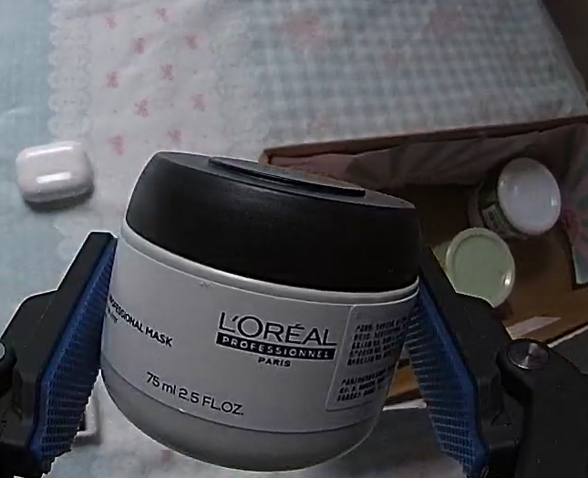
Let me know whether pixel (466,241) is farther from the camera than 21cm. Yes.
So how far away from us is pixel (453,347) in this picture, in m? About 0.09m.
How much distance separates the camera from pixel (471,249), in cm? Around 45cm.
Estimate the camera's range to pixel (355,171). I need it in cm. 41cm from the camera.
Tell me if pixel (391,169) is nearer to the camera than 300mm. No.
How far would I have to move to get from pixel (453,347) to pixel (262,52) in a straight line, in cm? That's roughly 45cm.
